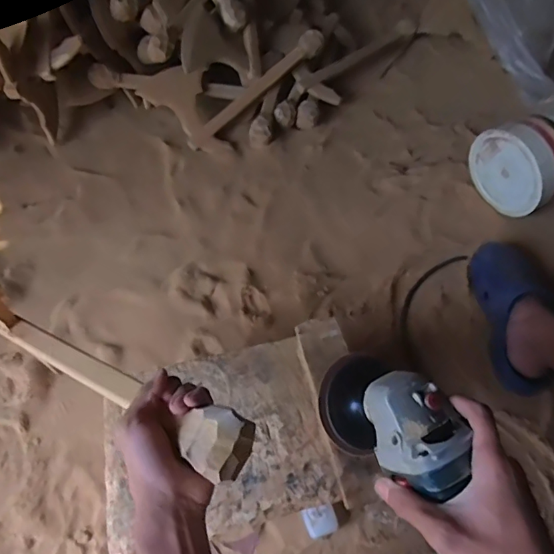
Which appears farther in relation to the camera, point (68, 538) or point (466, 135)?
point (466, 135)

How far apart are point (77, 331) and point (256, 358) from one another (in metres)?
0.366

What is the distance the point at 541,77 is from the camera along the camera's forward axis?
101.1 centimetres

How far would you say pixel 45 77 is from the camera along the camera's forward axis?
892 millimetres

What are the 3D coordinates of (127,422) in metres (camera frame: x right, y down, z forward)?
(-0.123, 0.120, 0.395)

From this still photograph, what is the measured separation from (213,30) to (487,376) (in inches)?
33.24

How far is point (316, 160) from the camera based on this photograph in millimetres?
1021

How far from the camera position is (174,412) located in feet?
1.356

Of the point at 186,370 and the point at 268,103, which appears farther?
the point at 268,103

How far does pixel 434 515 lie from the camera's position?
1.183 feet

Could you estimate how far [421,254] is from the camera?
913 millimetres

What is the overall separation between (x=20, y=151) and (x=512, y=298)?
1006 millimetres

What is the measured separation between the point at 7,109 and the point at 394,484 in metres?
1.103

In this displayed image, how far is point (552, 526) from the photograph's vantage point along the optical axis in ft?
2.249

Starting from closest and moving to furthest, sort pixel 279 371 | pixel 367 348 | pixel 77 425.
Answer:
1. pixel 279 371
2. pixel 77 425
3. pixel 367 348

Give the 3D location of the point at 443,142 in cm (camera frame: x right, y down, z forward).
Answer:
(36.5, -29.4, 104.5)

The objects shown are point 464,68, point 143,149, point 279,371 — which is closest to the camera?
point 279,371

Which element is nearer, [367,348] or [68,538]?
[68,538]

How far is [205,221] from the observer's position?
0.938m

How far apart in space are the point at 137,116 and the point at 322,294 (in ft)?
1.979

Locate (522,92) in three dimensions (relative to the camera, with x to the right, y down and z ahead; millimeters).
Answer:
(539, -405, 1046)

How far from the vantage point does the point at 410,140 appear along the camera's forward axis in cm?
105.1

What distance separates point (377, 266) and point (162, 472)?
606 mm
